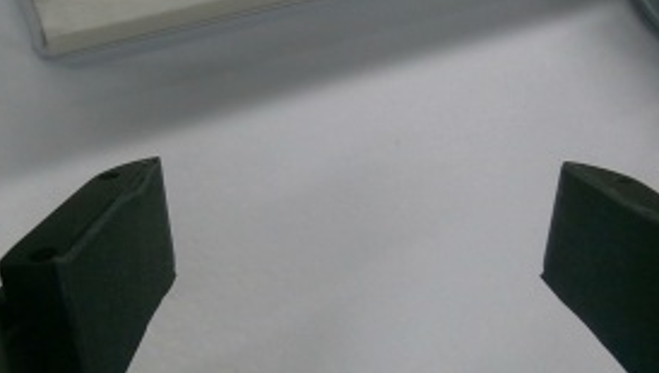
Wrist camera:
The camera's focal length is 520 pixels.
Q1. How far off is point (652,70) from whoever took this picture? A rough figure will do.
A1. ~0.28 m.

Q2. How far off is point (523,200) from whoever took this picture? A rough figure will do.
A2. ~0.22 m.

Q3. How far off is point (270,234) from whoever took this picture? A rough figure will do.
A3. ~0.19 m.

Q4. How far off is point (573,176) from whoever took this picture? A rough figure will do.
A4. ~0.10 m.

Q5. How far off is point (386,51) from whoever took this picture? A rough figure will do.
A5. ~0.24 m.

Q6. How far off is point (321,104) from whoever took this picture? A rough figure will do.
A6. ~0.22 m.

